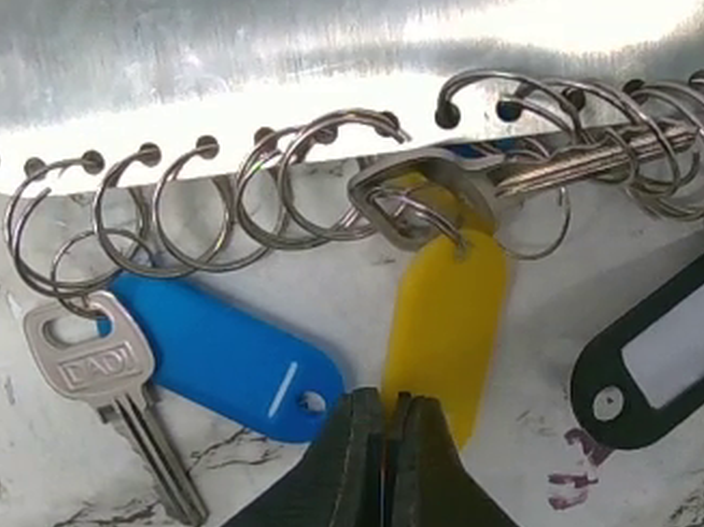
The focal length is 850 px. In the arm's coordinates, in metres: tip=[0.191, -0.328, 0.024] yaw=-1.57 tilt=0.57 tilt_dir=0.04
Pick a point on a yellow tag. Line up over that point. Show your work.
Yellow tag: pixel (451, 300)
Going straight down, the gripper lands at: (397, 389)
Offset right in the picture ≈ 0.010 m
Offset up in the picture ≈ 0.021 m
Picture right, in the arm's axes = (cos(yaw), sin(yaw)) = (cos(-1.57), sin(-1.57)) = (0.001, -1.000)
Picture up, in the arm's axes = (-sin(yaw), cos(yaw)) = (1.000, 0.001)
Move = offset right × picture right + offset up × picture up = 0.010 × (0.001, -1.000) + 0.021 × (1.000, 0.001) = (0.021, -0.010) m
New position = tip + move = (0.191, -0.328) + (0.021, -0.010) = (0.212, -0.338) m
Length of the move = √(0.021² + (-0.010)²) = 0.023 m
Already lined up (within 0.02 m)? 0.023 ≥ 0.02, so no
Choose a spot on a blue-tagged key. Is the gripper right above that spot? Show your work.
Blue-tagged key: pixel (231, 362)
Going straight down, the gripper lands at: (397, 389)
Offset right in the picture ≈ -0.031 m
Offset up in the picture ≈ 0.007 m
Picture right, in the arm's axes = (cos(yaw), sin(yaw)) = (cos(-1.57), sin(-1.57)) = (0.001, -1.000)
Picture up, in the arm's axes = (-sin(yaw), cos(yaw)) = (1.000, 0.001)
Move = offset right × picture right + offset up × picture up = -0.031 × (0.001, -1.000) + 0.007 × (1.000, 0.001) = (0.007, 0.031) m
New position = tip + move = (0.191, -0.328) + (0.007, 0.031) = (0.198, -0.297) m
Length of the move = √(0.007² + 0.031²) = 0.032 m
Lined up (within 0.02 m)? 0.032 ≥ 0.02, so no
